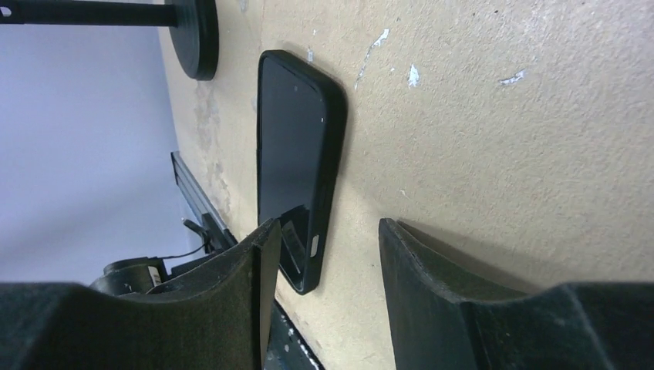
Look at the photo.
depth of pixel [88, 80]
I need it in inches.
That's 18.5 in.
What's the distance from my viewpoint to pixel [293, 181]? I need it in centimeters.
Roughly 19.9 cm from the viewpoint.
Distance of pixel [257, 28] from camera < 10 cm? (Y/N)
N
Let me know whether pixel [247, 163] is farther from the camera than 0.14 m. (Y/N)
Y
